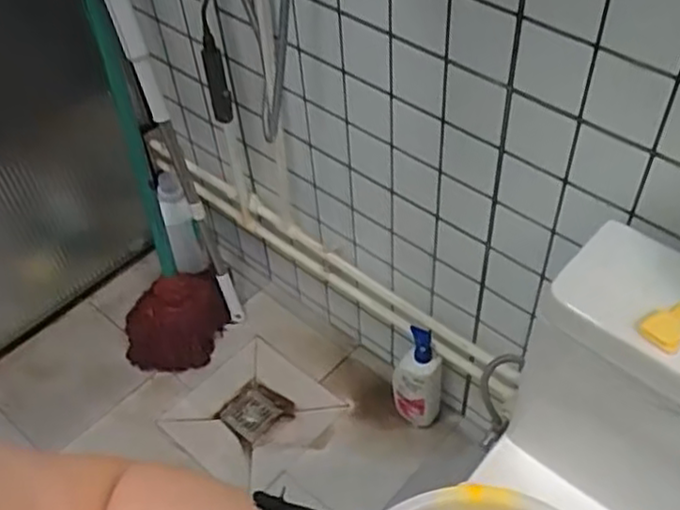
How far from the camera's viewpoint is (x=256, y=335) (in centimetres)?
159.7

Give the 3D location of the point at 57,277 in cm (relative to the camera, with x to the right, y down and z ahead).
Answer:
(-66.9, 5.5, 176.4)

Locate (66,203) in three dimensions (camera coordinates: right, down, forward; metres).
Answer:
(-0.586, -0.110, 1.596)

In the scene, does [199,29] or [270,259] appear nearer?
[199,29]

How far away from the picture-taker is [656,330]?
2.358 feet

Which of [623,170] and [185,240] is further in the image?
[185,240]

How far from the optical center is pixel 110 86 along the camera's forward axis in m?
1.356

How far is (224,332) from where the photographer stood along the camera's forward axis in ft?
5.239

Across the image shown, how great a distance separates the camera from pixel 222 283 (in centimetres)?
157.2

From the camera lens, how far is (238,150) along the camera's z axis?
4.604ft

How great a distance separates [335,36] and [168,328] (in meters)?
0.783

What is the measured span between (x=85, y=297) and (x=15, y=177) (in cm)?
33.8

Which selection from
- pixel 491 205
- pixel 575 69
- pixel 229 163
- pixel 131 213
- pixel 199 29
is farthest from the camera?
pixel 131 213

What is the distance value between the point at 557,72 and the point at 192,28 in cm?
64.5

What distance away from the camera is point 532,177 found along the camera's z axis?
96.4 cm

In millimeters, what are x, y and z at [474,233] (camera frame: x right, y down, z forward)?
(216, -34, 1126)

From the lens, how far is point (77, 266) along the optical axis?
172.8 cm

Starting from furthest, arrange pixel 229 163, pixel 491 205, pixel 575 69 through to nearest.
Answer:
1. pixel 229 163
2. pixel 491 205
3. pixel 575 69

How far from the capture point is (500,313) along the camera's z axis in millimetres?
1205

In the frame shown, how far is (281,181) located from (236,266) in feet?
1.406

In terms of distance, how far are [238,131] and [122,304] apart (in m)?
0.638

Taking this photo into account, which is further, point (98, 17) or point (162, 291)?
point (162, 291)

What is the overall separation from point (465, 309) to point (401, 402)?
28.2 cm
